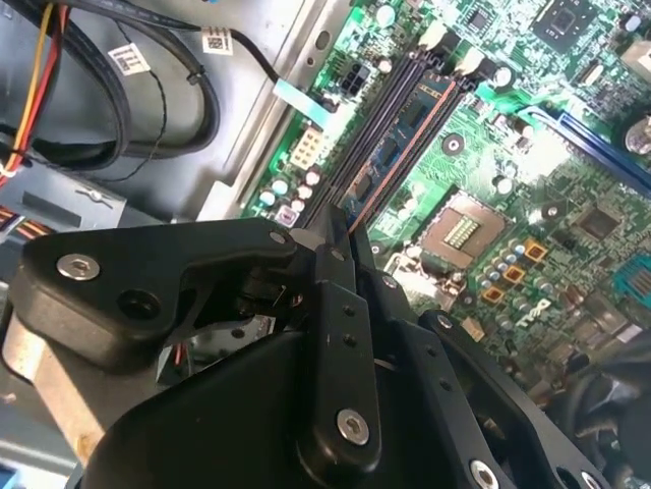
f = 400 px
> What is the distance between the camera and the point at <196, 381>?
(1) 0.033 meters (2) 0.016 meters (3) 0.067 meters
3
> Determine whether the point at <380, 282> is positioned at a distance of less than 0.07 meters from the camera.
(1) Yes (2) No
2
